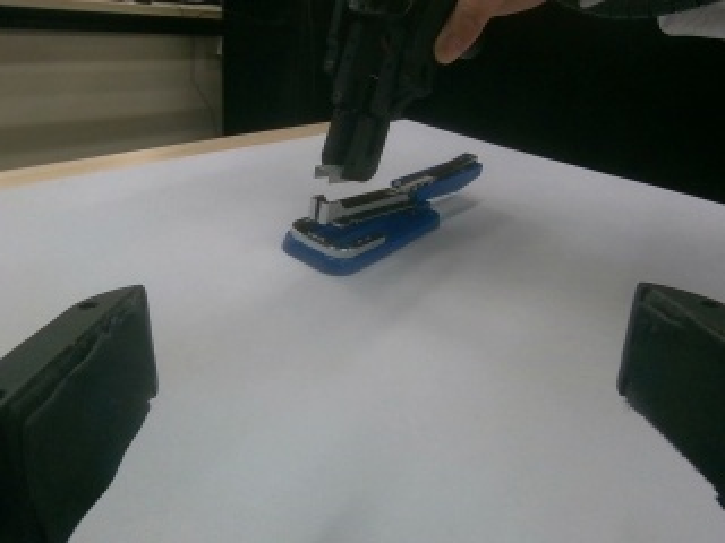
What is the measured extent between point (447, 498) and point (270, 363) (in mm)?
99

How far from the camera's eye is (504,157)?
2.014ft

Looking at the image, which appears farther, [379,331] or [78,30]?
[78,30]

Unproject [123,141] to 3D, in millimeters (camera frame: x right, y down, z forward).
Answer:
(-859, -468, 1714)

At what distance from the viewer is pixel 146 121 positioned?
174.2 cm

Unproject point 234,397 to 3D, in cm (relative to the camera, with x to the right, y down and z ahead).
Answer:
(-5.5, 5.4, 20.9)

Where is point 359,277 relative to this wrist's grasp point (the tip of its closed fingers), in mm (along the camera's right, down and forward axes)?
(-6, -4, 198)

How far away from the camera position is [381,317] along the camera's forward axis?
0.277 metres

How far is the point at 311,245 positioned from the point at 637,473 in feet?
0.681

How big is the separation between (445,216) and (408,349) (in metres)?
0.195

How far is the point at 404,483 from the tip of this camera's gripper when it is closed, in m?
0.101

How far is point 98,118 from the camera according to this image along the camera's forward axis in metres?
1.623

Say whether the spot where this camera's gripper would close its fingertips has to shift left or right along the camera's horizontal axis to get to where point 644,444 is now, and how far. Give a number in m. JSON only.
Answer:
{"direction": "right", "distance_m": 0.119}

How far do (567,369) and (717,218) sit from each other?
368mm

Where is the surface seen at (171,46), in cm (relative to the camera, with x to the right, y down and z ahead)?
(-68.0, -79.9, 170.0)

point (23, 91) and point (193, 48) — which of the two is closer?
point (23, 91)

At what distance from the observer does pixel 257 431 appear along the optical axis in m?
0.195

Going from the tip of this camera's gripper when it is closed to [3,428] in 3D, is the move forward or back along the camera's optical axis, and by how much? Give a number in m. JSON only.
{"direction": "back", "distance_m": 0.061}

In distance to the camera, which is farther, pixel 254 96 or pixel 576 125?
pixel 254 96

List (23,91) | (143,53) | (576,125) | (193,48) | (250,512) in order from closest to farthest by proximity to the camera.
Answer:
1. (250,512)
2. (576,125)
3. (23,91)
4. (143,53)
5. (193,48)

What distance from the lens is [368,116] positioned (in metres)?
0.302

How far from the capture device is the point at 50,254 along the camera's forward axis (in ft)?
0.939

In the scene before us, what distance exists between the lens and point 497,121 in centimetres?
95.7

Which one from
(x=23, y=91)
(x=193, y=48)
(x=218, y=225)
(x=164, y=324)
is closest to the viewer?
(x=164, y=324)

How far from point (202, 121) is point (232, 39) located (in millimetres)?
346

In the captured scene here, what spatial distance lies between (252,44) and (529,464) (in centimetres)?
170.6

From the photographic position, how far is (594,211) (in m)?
0.484
